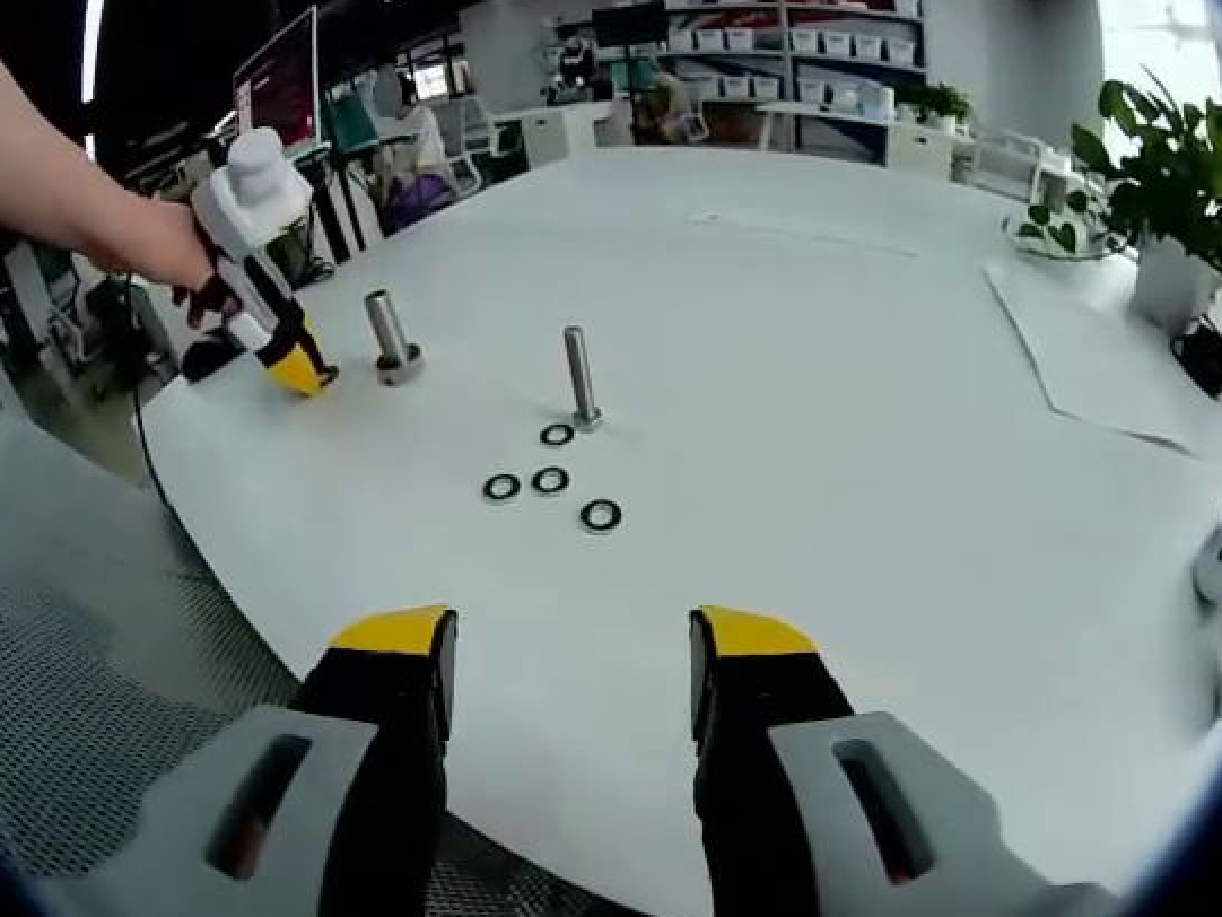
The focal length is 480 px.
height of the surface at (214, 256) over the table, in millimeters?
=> 140
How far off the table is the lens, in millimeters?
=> 178
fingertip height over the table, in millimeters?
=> 55
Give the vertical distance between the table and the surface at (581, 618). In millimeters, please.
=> 0
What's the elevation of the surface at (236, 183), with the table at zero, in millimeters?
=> 181
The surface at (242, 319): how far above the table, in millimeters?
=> 91
